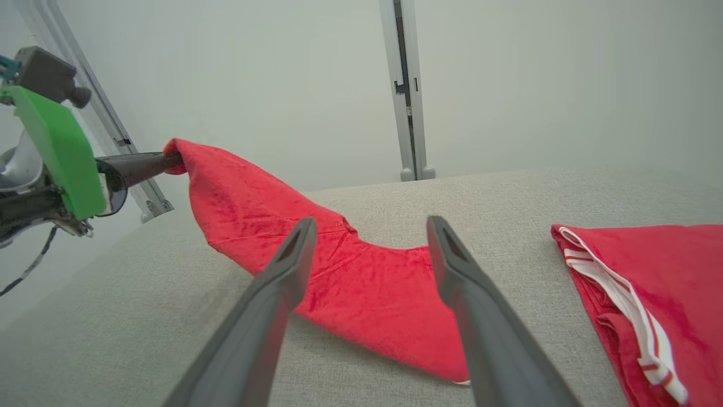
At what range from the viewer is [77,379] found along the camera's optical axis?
0.287 metres

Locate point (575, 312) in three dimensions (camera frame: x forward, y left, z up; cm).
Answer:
(23.7, -18.7, -9.6)

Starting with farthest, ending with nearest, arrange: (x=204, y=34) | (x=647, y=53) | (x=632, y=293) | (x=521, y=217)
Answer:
(x=204, y=34), (x=647, y=53), (x=521, y=217), (x=632, y=293)

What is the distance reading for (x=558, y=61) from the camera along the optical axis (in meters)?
0.671

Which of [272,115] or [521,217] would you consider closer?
[521,217]

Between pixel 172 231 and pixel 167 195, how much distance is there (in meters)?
0.738

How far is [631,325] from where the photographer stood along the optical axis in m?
0.201

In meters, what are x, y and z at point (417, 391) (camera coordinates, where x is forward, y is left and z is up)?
(0.215, -0.044, -0.147)

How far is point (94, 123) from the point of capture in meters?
0.892

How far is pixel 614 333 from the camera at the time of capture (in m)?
0.211

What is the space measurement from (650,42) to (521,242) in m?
0.712

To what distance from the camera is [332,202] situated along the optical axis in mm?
503

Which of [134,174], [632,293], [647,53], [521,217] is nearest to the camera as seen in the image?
[632,293]

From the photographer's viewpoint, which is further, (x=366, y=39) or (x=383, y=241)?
(x=366, y=39)

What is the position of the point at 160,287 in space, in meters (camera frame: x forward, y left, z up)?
(0.381, 0.279, -0.119)

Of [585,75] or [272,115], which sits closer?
[585,75]

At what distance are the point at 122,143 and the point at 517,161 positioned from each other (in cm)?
135.6

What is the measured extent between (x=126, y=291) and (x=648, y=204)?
71.9 centimetres

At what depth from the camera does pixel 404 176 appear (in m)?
0.914

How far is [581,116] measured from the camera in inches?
28.43

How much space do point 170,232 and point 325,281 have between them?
401mm

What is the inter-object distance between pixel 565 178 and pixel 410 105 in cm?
47.9

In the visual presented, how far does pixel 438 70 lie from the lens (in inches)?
29.18
